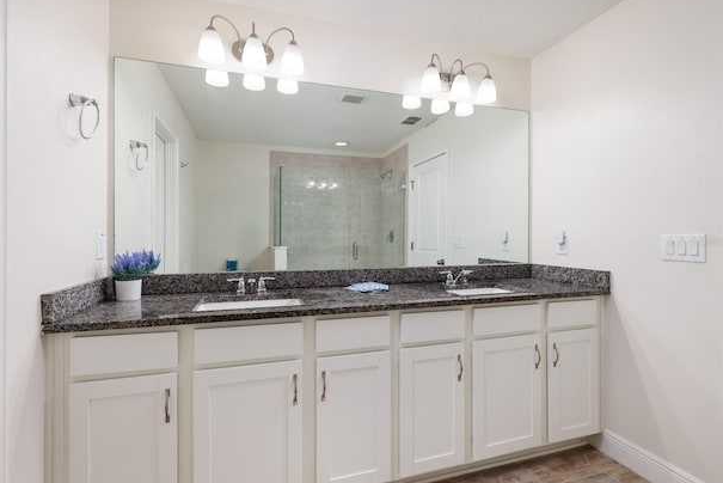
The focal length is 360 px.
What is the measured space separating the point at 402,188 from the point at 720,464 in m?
1.90

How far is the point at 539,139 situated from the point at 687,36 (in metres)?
0.88

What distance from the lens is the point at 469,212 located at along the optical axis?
2411 millimetres

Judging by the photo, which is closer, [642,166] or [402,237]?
[642,166]

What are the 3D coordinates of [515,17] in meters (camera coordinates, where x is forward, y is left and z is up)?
(1.97, -0.84, 1.23)

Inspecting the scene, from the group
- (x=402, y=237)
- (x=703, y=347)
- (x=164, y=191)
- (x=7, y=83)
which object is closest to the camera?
(x=7, y=83)

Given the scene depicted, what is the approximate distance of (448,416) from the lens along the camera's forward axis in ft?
5.49

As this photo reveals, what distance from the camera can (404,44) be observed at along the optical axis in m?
2.18

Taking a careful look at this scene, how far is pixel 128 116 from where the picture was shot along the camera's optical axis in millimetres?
1750

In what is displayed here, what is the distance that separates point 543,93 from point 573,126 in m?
0.36

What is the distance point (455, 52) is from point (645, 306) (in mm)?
1788

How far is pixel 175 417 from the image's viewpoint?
1.32 metres

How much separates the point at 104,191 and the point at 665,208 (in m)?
2.59

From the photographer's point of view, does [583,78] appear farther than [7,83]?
Yes

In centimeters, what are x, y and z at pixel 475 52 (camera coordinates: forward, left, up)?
(232, -73, 122)

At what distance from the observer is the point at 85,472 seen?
1233mm

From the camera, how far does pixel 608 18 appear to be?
6.27 ft

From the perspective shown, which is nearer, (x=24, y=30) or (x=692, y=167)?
(x=24, y=30)

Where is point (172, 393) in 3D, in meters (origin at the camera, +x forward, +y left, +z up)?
(1.31, 0.69, -0.56)

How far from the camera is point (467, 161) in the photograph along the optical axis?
7.91 feet

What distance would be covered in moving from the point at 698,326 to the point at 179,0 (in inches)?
112

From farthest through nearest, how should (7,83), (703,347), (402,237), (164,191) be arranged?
(402,237)
(164,191)
(703,347)
(7,83)

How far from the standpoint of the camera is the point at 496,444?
69.1 inches
